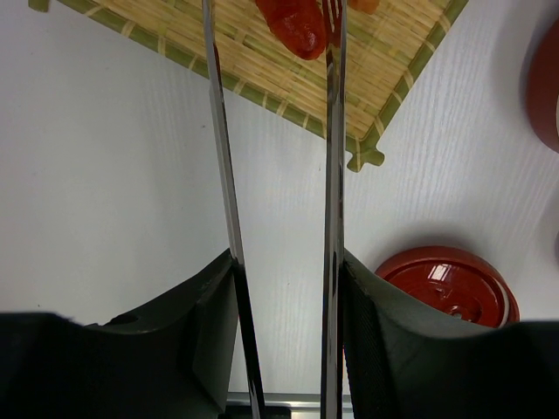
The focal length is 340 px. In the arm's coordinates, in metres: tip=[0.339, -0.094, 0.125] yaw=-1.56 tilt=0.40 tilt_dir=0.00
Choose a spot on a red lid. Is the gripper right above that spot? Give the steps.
Red lid: pixel (447, 278)
Spot straight below the gripper: (287, 167)
Offset right in the picture ≈ 0.127 m
Offset up in the picture ≈ -0.086 m
Picture right, in the arm's axes = (cos(yaw), sin(yaw)) = (cos(-1.56), sin(-1.56)) = (0.011, -1.000)
Picture up, in the arm's axes = (-sin(yaw), cos(yaw)) = (1.000, 0.011)
Move = offset right × picture right + offset up × picture up = 0.127 × (0.011, -1.000) + (-0.086) × (1.000, 0.011) = (-0.085, -0.128) m
Goal = tip + move = (0.339, -0.094) + (-0.085, -0.128) = (0.254, -0.222) m
Length of the move = √((-0.085)² + (-0.128)²) = 0.154 m
Lined up (within 0.02 m)? 0.154 ≥ 0.02, so no
